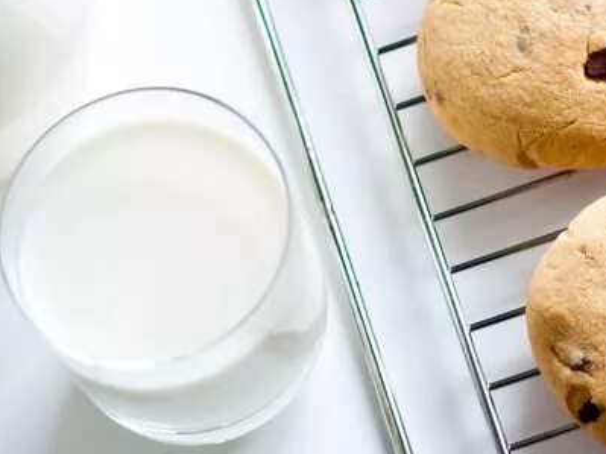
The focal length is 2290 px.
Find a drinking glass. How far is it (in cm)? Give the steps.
Pixel: (231, 356)
Edges: (81, 107), (255, 427)
Size in pixels = √((255 - 81)² + (427 - 107)²) = 364 px
Physical size ≈ 8.6 cm
Depth = focal length · physical size / size in pixels = 2290 · 8.6 / 364 = 54.1 cm
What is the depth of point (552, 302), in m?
0.560
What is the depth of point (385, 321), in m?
0.592
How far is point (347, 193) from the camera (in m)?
0.599
